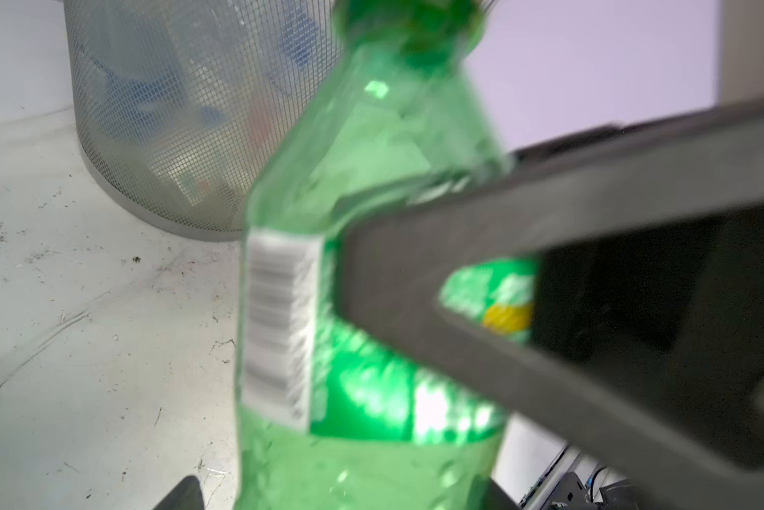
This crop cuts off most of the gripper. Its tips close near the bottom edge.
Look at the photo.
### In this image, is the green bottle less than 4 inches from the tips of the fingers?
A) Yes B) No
A

